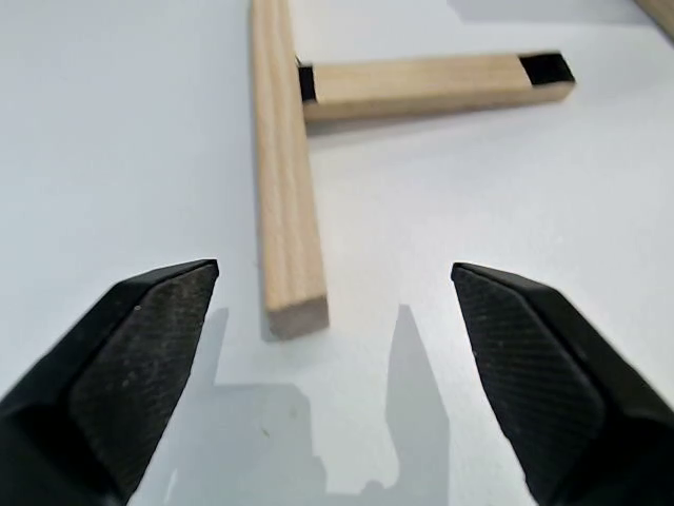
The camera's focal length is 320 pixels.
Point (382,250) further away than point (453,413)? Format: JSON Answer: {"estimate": true}
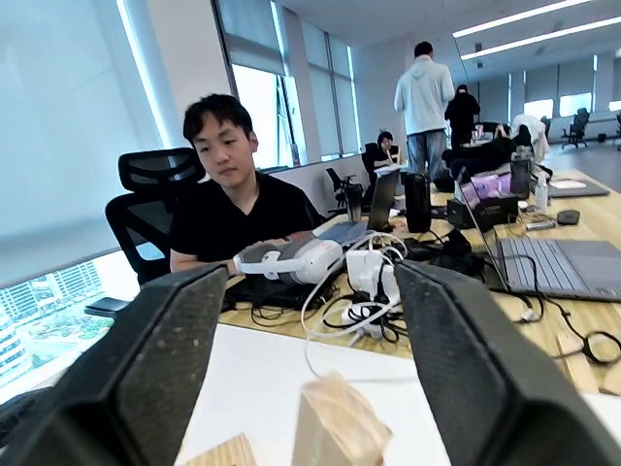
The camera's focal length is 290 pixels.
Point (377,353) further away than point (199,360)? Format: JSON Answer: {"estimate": true}
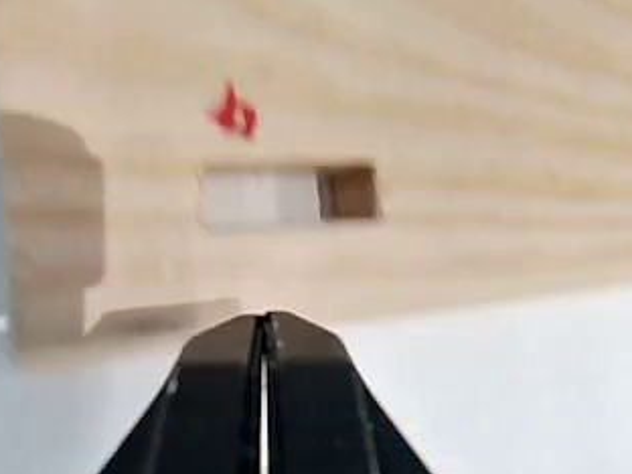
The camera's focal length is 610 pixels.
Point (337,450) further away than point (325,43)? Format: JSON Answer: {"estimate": false}
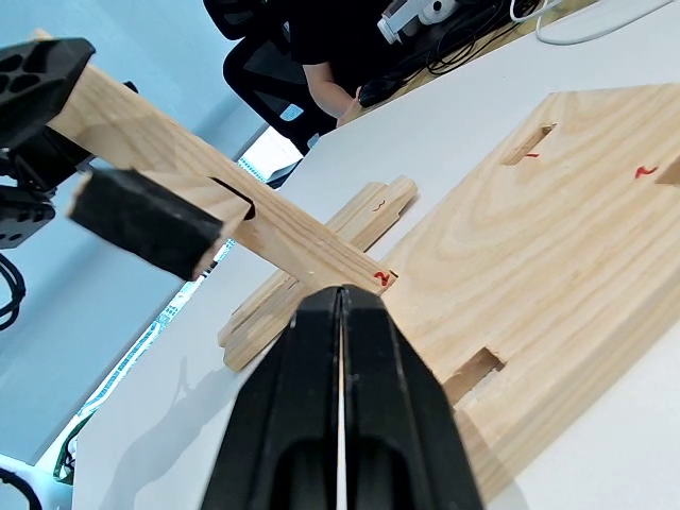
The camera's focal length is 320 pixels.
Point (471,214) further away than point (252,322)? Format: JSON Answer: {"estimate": false}
